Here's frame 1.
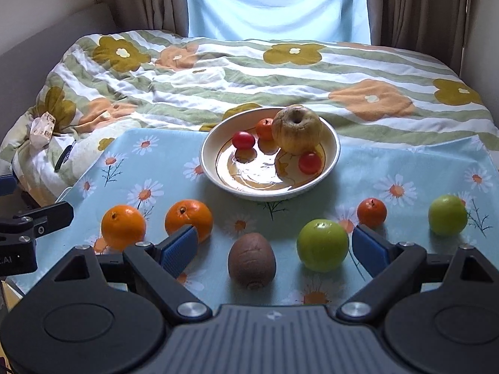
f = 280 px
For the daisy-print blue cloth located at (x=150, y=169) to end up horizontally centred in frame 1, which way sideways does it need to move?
Right
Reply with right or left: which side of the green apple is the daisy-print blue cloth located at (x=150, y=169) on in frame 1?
Left
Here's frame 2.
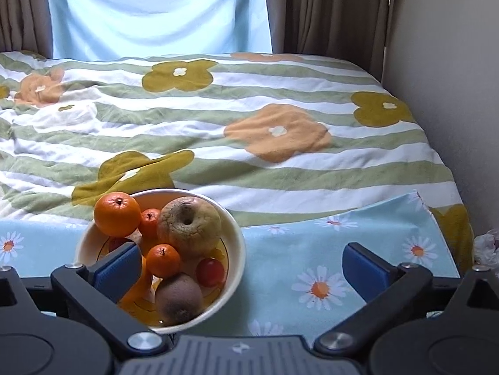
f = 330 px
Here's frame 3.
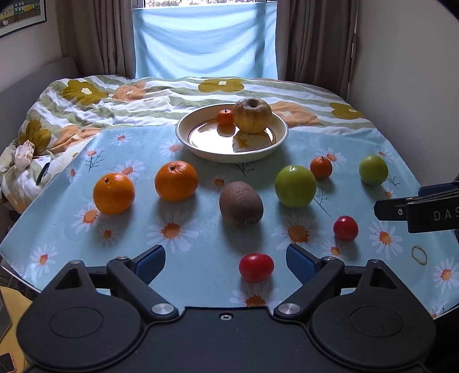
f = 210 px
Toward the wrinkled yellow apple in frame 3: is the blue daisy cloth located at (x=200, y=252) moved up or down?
Up
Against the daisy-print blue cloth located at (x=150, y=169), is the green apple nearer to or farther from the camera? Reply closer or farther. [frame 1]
Closer
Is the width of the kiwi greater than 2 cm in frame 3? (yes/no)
Yes
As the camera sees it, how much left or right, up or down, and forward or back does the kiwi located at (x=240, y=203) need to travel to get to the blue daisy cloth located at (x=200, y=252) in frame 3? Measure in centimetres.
4.4 cm left / 5.4 cm down / 0.3 cm back
